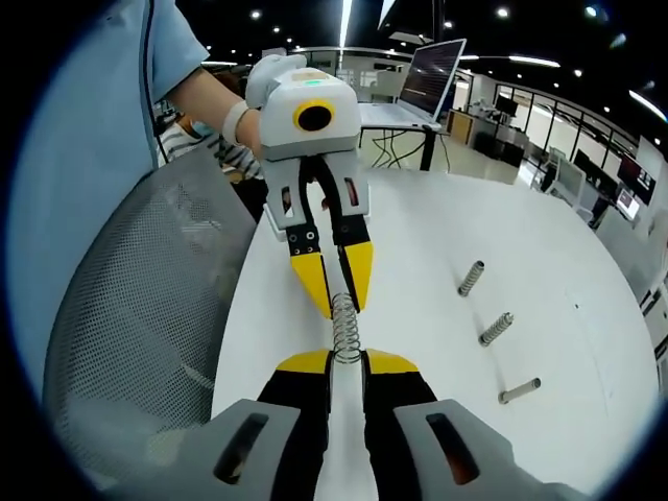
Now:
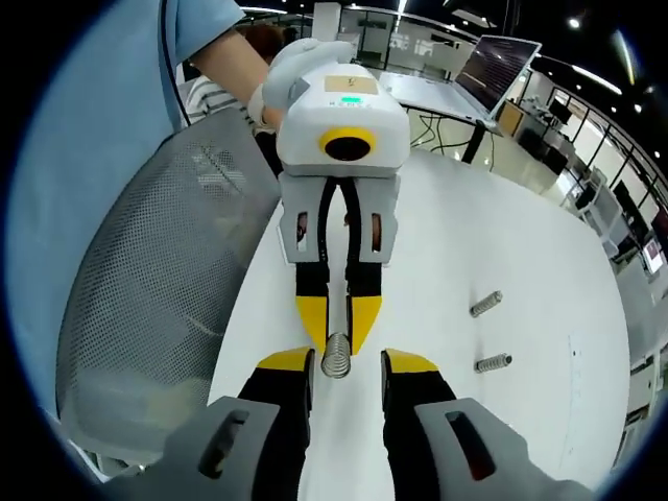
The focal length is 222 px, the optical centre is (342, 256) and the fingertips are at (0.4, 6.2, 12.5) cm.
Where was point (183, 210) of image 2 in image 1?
[166, 242]
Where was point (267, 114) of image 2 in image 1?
[241, 130]
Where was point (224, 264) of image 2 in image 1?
[209, 304]
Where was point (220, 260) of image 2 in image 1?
[204, 299]
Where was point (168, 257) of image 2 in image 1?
[155, 288]
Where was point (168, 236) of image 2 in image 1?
[155, 267]
